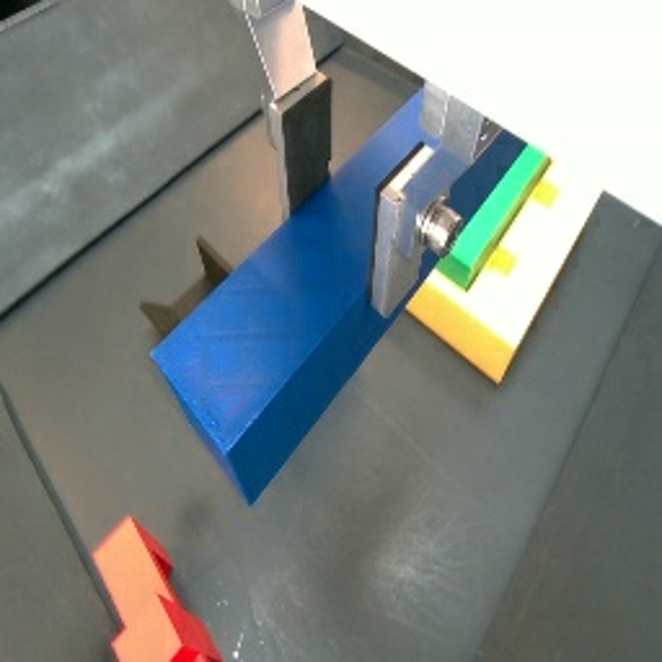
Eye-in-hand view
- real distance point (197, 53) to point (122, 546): 52 cm.
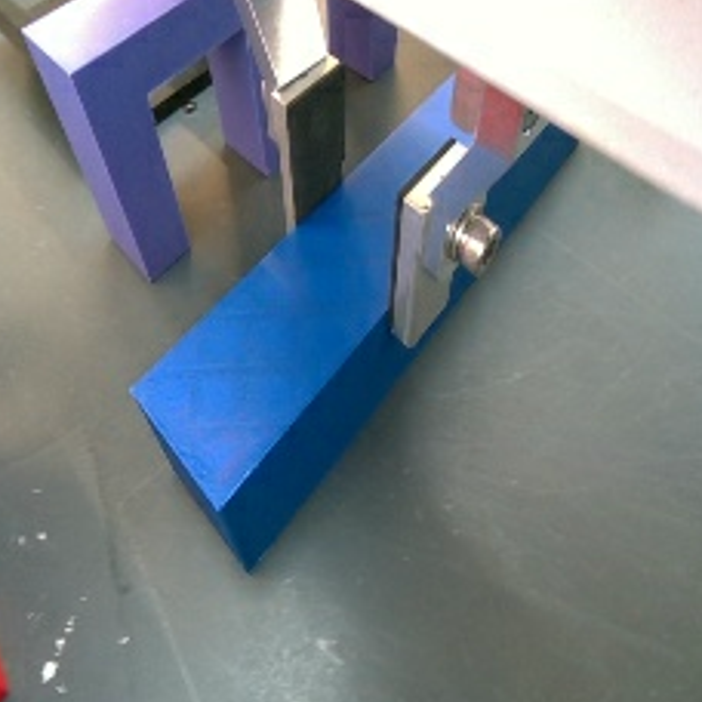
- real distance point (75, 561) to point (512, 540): 13 cm.
